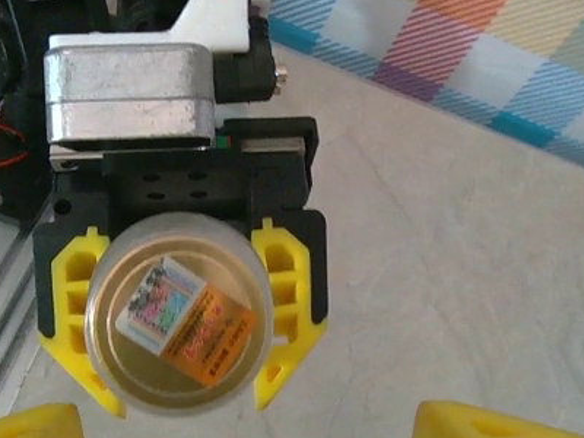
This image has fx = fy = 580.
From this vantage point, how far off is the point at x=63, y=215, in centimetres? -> 18.7 centimetres
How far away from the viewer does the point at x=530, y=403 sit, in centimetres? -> 50.7 centimetres
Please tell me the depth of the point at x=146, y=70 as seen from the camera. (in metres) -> 0.135 metres
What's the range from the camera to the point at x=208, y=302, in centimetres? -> 11.9 centimetres
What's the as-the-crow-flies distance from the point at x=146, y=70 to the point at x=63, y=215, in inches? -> 3.0 inches
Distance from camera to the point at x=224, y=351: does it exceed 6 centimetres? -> yes
